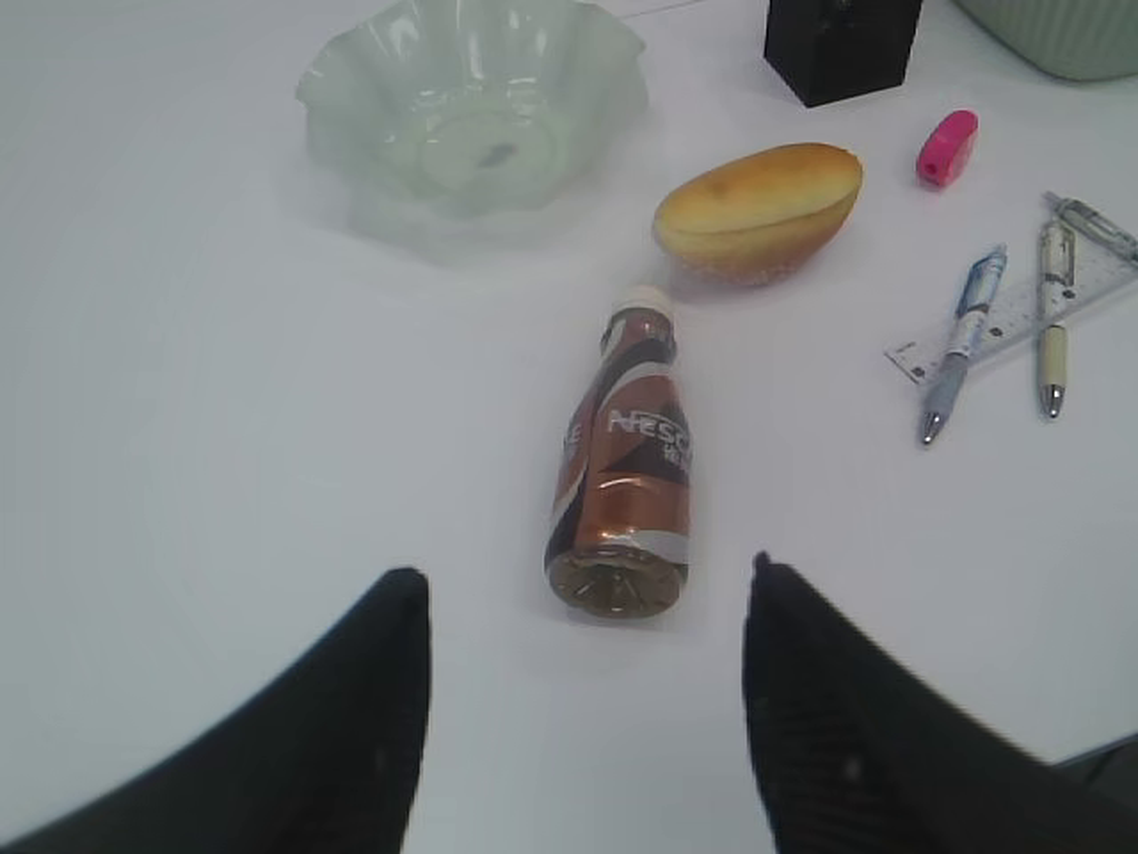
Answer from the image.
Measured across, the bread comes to 6.6 cm.
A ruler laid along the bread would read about 10.7 cm.
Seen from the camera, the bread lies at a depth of 44.4 cm.
